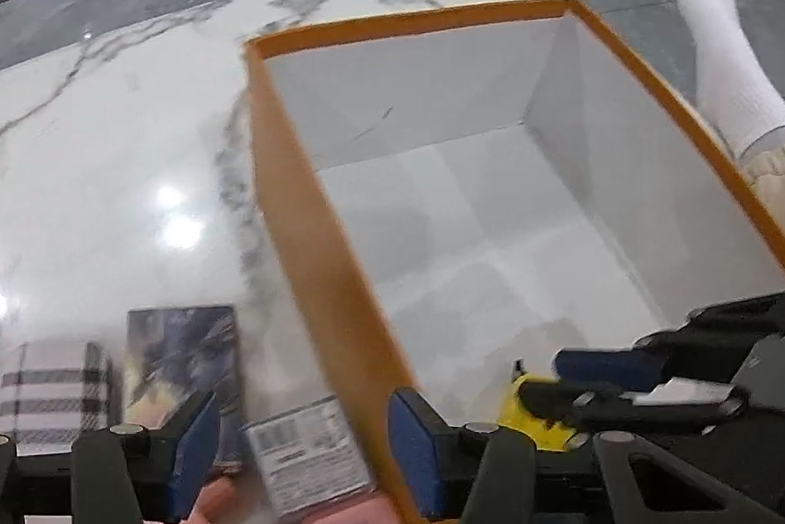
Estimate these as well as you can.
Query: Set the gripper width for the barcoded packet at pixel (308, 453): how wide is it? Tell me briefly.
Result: About 1.7 in across.
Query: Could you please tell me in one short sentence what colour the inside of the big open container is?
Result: The inside of the container is white.
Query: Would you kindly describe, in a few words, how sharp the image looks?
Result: Somewhat soft and slightly blurry
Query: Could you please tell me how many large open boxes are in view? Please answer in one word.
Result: One
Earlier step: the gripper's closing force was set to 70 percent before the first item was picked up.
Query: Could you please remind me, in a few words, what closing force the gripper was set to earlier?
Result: 70 percent
